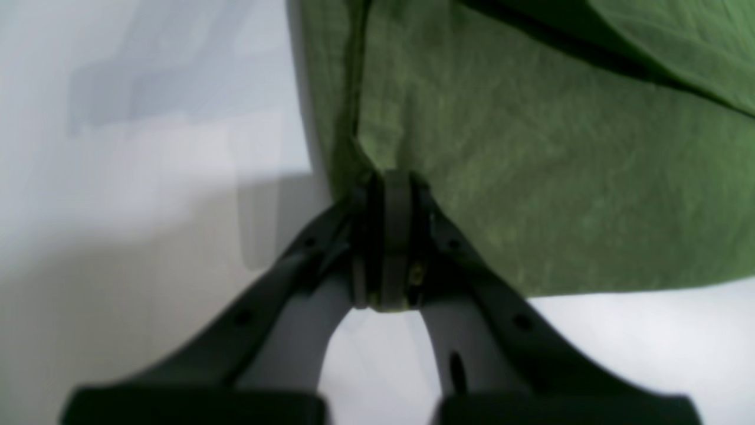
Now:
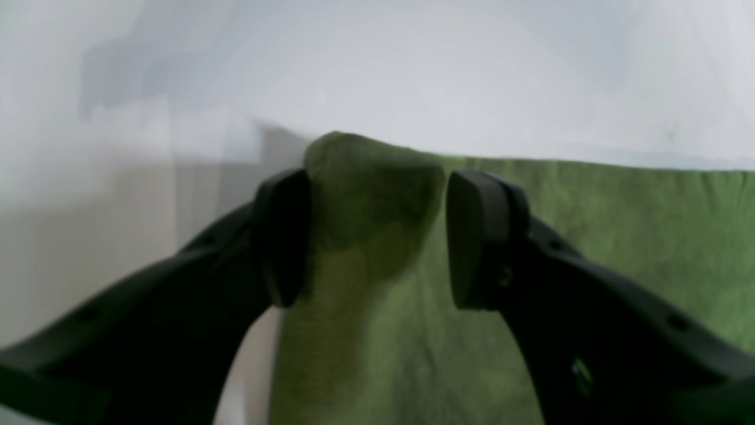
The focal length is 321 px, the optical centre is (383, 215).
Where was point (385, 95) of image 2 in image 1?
out of view
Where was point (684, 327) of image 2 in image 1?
on the gripper
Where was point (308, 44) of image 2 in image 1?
out of view
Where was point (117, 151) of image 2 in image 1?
out of view
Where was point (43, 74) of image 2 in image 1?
out of view
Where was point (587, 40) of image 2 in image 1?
out of view
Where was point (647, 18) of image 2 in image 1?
out of view
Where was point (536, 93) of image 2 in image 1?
out of view
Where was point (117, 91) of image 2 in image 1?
out of view
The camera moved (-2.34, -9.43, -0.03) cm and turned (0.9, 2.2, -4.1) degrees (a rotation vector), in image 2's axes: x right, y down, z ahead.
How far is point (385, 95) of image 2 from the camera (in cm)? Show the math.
In image 1: out of view, so can't triangulate
Estimated depth ≈ 14.2 cm
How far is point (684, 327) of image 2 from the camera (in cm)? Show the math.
In image 1: it moves with the camera, so can't triangulate
Estimated depth ≈ 5.4 cm
